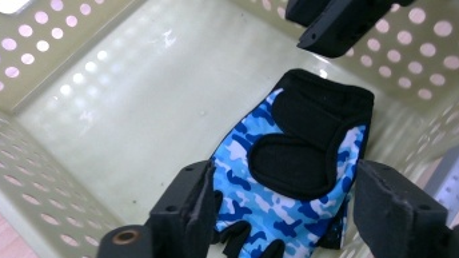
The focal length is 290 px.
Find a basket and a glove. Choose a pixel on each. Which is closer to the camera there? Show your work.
Basket: pixel (122, 82), depth: about 23.5 cm
Glove: pixel (284, 157), depth: about 18.2 cm
Depths: 18.2 < 23.5
Answer: glove
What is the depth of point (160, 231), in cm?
7.1
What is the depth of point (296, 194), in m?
0.17
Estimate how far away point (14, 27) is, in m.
0.20
